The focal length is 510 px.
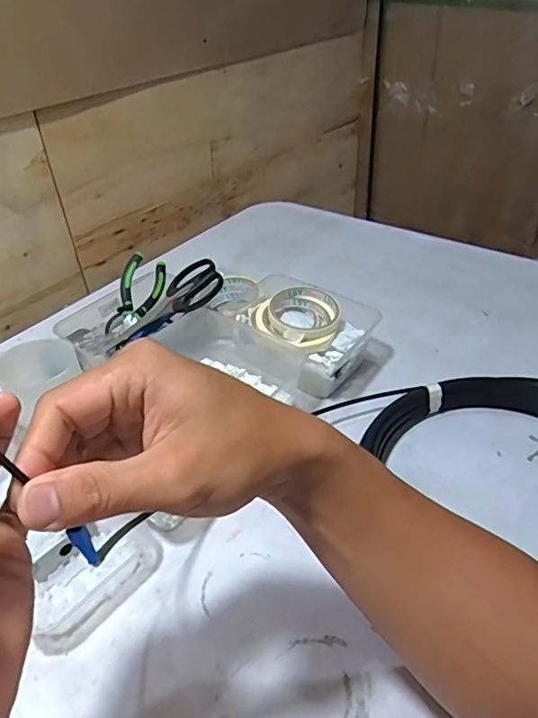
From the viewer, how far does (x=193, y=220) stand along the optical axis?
1.094m

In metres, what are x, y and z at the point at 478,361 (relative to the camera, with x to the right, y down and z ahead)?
(0.267, 0.003, 0.658)

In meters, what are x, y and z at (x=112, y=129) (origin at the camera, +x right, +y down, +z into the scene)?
(-0.265, -0.391, 0.875)

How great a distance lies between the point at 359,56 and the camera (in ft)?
4.433

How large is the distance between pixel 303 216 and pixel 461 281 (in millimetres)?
344

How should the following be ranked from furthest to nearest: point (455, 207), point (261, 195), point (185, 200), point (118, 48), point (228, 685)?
point (455, 207) > point (261, 195) > point (185, 200) > point (118, 48) > point (228, 685)

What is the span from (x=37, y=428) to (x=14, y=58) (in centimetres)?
71.7

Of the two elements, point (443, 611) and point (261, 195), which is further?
point (261, 195)

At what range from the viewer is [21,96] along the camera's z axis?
29.04 inches

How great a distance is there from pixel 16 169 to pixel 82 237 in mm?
157

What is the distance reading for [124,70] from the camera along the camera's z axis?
844 mm

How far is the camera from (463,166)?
1.371 meters

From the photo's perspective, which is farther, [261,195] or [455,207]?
[455,207]

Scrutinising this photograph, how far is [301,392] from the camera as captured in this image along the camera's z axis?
605mm

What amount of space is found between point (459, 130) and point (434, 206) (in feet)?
0.715

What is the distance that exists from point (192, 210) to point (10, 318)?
0.430m

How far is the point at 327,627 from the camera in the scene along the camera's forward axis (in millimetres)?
400

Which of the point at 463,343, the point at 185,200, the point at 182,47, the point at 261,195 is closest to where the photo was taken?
the point at 463,343

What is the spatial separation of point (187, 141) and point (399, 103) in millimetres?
687

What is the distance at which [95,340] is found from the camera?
2.148 ft

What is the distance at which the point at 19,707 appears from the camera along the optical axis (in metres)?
0.370

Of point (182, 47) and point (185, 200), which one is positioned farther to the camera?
point (185, 200)

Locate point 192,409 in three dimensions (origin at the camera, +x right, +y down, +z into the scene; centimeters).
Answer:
(-3.2, 2.2, 21.9)
